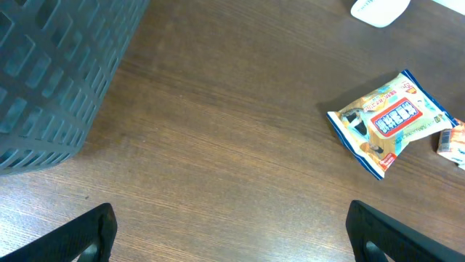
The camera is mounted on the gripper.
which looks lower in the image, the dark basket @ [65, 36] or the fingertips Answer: The fingertips
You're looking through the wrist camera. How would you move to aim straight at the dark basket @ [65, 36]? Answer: Left by 132 millimeters, up by 58 millimeters
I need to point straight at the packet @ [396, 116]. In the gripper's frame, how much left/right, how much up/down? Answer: Right by 282 millimeters, down by 81 millimeters
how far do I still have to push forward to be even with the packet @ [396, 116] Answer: 304 millimeters
